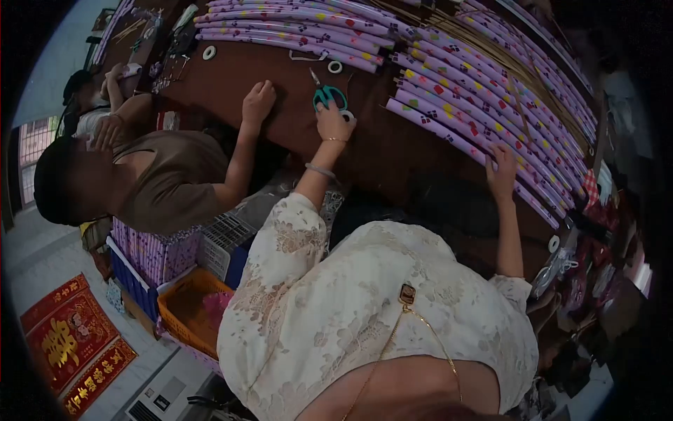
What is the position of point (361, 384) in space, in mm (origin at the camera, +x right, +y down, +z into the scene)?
(25, 133, 128)

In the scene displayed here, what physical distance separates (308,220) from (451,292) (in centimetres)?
25.2

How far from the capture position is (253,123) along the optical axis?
1.693 ft

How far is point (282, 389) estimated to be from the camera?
12.7 centimetres

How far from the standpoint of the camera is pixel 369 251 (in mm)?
254

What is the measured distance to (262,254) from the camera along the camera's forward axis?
28.7 cm

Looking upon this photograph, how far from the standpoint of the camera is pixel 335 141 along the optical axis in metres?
0.435

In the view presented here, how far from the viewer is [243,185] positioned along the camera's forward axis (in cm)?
61.2

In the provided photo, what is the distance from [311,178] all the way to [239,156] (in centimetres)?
27.3

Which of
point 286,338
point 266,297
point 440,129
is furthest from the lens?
point 440,129

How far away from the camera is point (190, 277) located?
1183mm

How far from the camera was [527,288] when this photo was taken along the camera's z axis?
279 mm

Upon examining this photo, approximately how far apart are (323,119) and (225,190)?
0.330 metres

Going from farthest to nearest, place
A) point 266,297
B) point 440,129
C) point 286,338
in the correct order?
point 440,129
point 266,297
point 286,338

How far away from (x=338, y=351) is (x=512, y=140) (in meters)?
0.606

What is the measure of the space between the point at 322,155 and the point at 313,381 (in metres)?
0.386

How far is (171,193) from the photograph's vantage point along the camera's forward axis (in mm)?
419

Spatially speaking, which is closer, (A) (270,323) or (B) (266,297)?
(A) (270,323)

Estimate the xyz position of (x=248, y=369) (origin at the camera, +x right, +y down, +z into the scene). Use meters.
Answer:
(-0.068, 0.129, 0.135)

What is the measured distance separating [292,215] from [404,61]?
0.442m

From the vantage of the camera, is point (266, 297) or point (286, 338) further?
point (266, 297)

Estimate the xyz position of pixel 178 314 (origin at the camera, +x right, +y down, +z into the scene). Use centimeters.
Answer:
(-104.4, 68.4, 108.5)
